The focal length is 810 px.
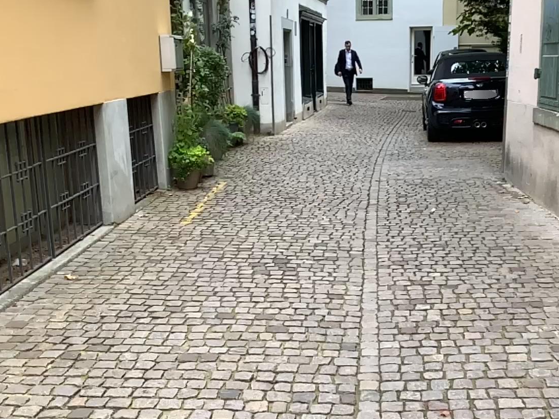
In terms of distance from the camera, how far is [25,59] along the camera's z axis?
17.0 feet

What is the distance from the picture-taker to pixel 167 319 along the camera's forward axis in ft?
14.6

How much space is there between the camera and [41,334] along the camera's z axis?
13.9 feet

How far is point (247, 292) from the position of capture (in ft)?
16.2

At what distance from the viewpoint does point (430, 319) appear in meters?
4.34

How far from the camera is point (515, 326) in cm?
413

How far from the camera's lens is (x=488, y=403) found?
3.26 metres
